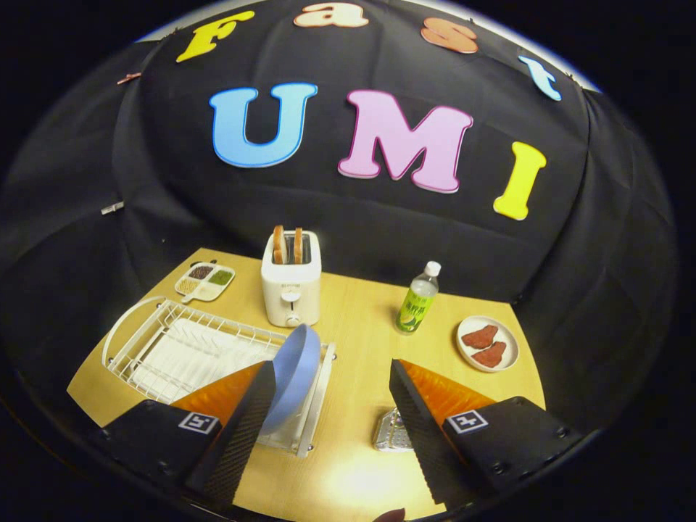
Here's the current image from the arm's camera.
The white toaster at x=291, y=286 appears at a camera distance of forty-three centimetres.
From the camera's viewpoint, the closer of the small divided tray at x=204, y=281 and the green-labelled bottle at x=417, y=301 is the green-labelled bottle.
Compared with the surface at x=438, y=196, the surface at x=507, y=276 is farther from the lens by sixteen centimetres.
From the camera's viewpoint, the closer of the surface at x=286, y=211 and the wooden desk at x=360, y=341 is the wooden desk at x=360, y=341.
